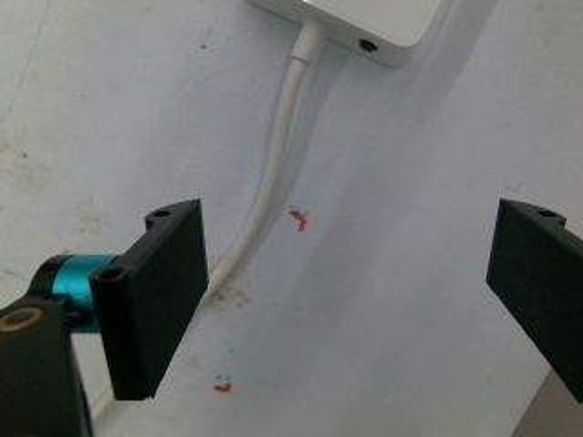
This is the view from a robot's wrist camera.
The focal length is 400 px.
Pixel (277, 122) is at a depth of 18 cm.
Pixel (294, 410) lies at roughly 20 cm from the camera.
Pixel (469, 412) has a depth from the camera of 20 cm.
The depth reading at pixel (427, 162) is 18 cm.
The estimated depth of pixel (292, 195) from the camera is 19 cm.
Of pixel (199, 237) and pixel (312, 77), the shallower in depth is pixel (199, 237).
